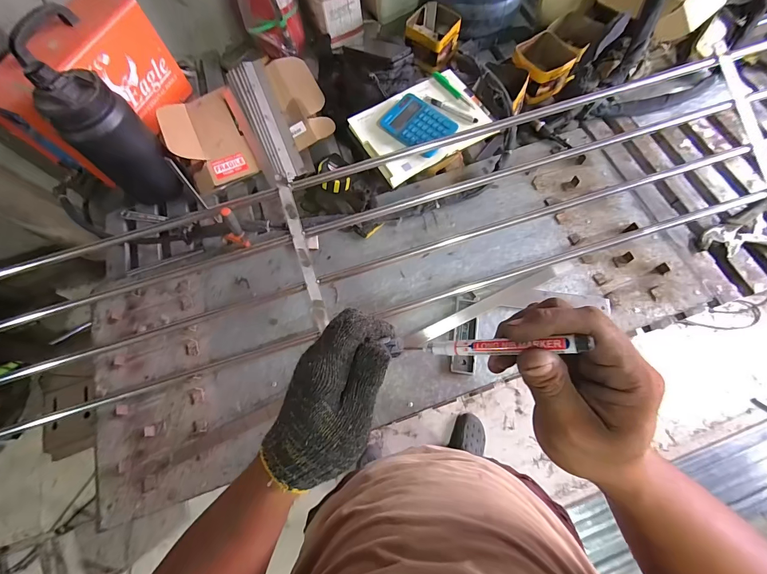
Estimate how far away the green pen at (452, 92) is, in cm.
76.2
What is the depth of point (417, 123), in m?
0.72
